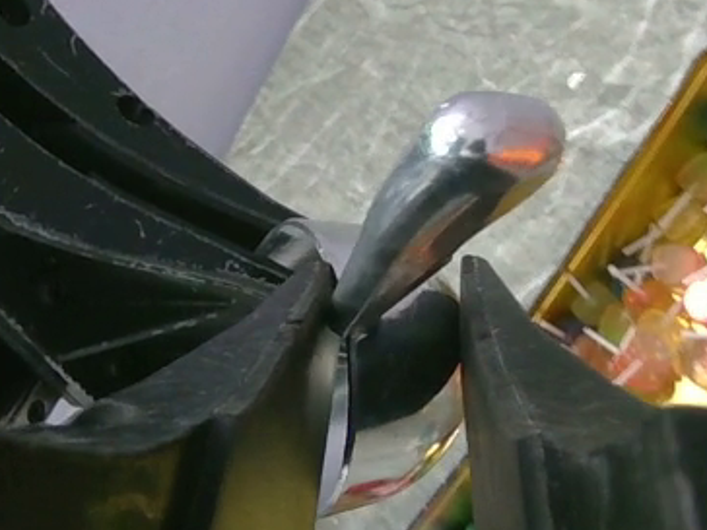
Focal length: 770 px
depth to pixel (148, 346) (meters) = 0.189
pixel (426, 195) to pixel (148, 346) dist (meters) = 0.102
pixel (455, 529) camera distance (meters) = 0.400
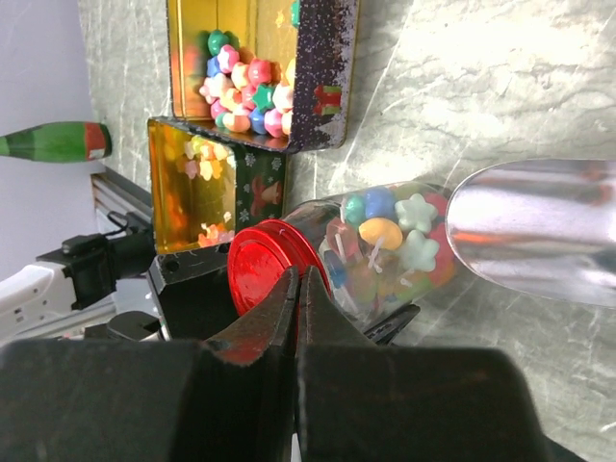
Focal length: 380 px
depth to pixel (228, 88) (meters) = 0.350
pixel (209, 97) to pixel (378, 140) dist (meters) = 0.190
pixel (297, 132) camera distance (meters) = 0.248
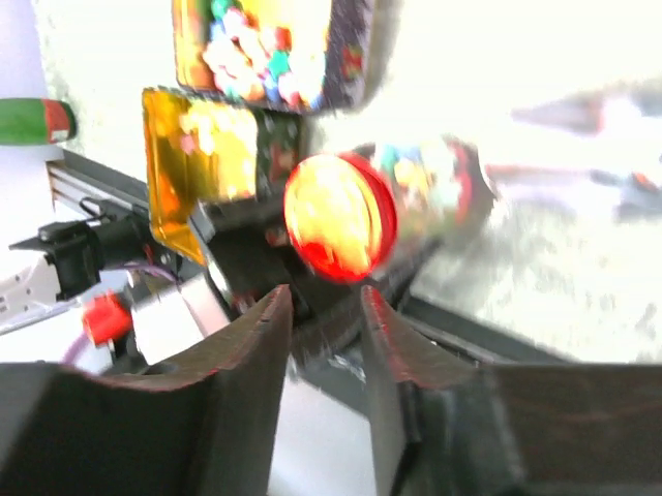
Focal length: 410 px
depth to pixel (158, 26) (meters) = 0.442
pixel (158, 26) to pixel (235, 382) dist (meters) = 0.490
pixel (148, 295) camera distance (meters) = 0.189
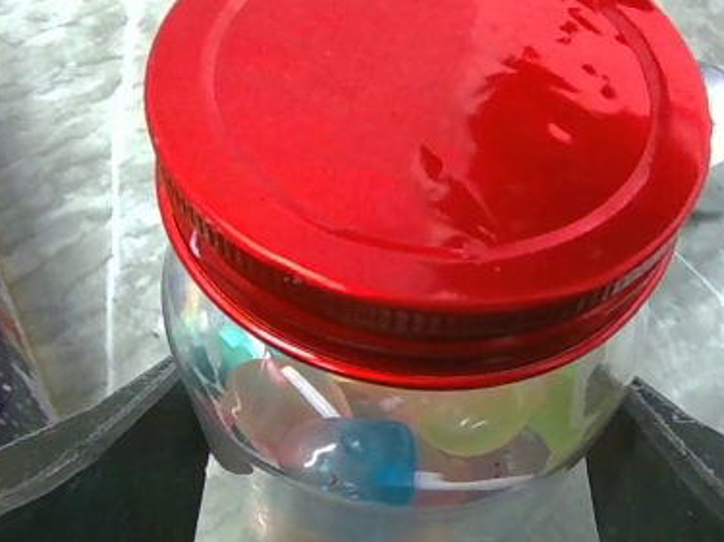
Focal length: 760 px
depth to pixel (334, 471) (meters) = 0.094
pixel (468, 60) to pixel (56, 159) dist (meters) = 0.192
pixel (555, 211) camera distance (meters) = 0.072
